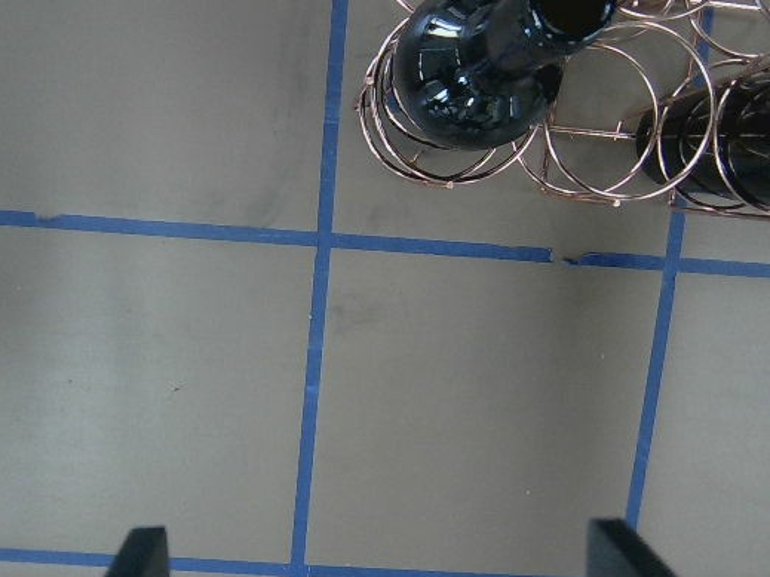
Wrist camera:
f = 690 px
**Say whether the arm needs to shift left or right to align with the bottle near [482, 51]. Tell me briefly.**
Right for the bottle near [482, 51].

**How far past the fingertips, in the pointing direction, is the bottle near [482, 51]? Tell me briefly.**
100 mm forward.

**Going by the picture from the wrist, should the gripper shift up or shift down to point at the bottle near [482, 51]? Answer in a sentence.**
That's a move up.

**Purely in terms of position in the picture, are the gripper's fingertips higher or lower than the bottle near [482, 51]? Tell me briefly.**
The gripper's fingertips are lower in the picture.

